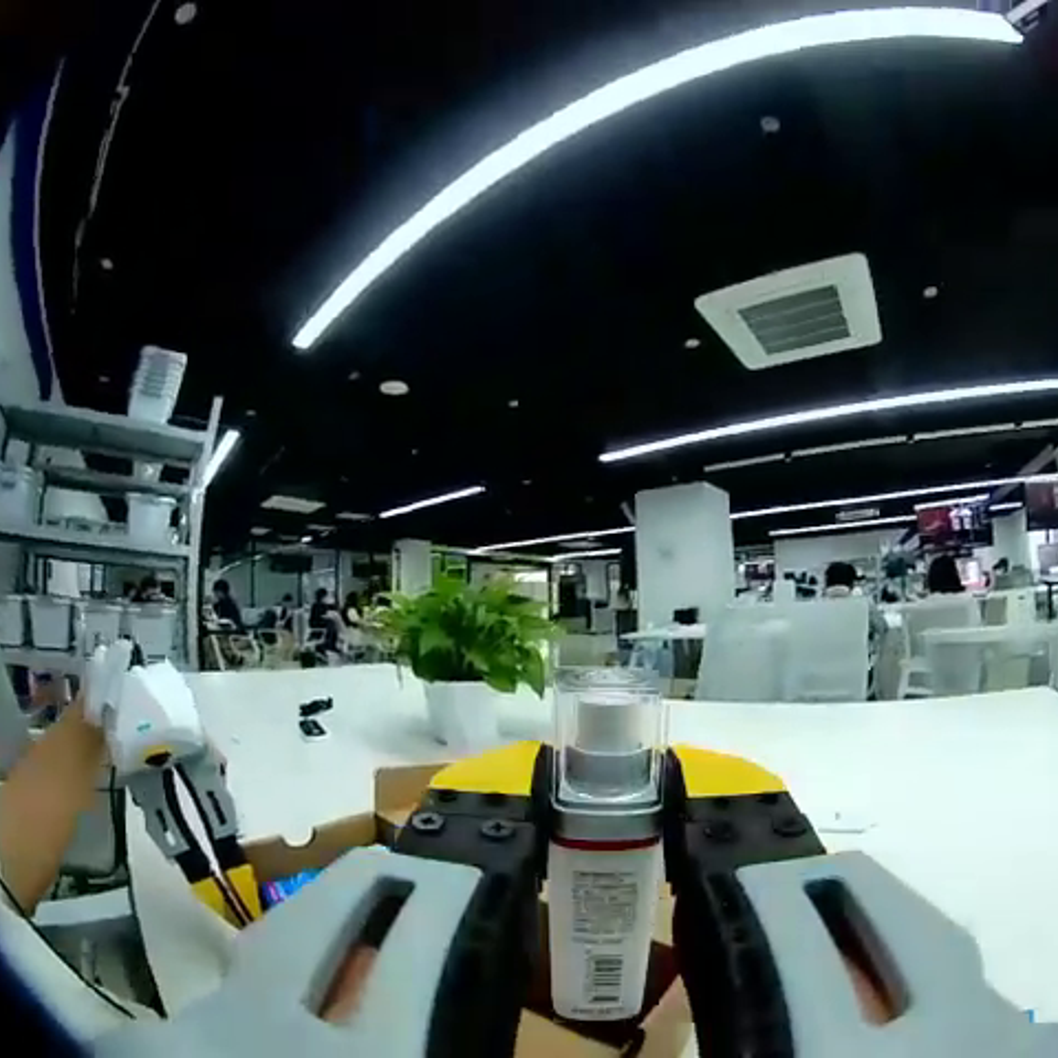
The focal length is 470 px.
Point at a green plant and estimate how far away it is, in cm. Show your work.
Location: (457, 633)
Opposite edges: (458, 680), (471, 586)
Span in pixels = √((471 − 458)² + (680 − 586)²) = 95 px
Physical span ≈ 17.8 cm
Depth = focal length × physical span ÷ span in pixels = 470 × 17.8 ÷ 95 = 88.1 cm
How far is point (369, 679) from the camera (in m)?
1.517
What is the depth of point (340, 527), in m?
5.225
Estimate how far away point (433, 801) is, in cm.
7.9
